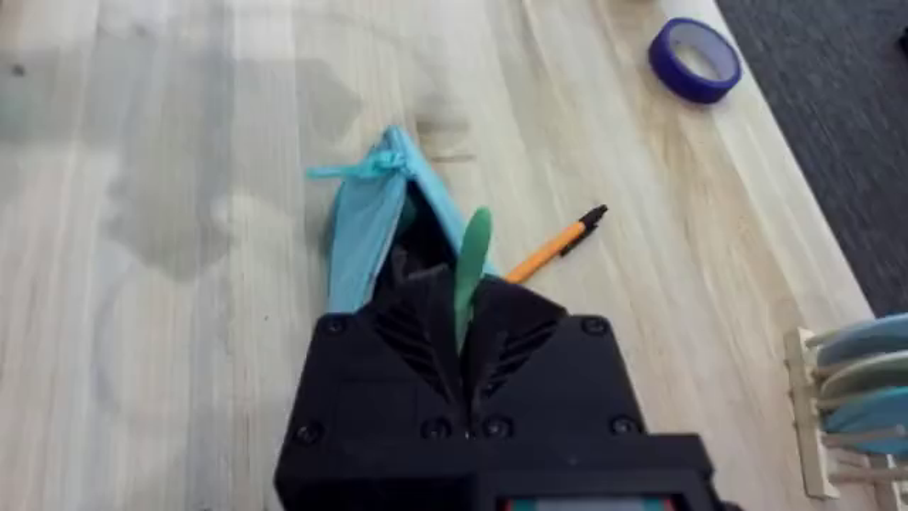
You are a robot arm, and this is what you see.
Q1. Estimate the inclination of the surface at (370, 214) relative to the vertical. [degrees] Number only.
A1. 24

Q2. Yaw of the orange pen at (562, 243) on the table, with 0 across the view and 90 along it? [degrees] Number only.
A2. 41

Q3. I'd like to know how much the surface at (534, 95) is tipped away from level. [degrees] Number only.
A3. 0

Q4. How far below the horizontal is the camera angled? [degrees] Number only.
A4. 60

